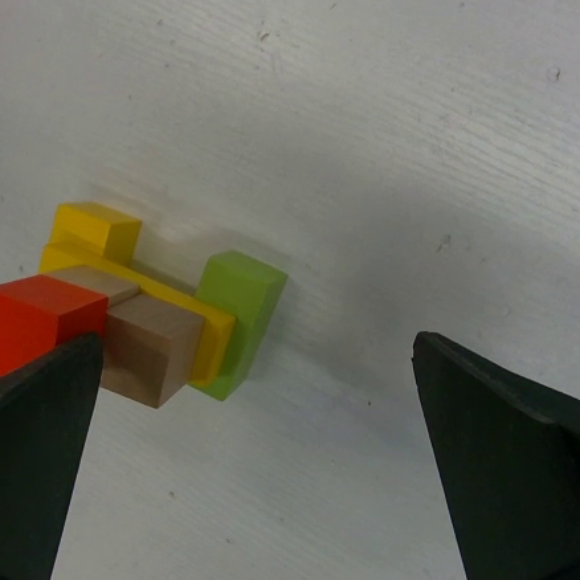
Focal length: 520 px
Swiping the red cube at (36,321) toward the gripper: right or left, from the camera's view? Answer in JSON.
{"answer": "right"}
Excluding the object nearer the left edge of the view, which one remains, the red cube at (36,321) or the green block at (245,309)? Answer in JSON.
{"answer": "the green block"}
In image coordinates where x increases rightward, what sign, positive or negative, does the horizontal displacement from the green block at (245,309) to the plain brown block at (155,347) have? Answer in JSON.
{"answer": "negative"}
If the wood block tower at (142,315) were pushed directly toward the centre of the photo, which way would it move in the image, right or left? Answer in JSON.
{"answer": "right"}
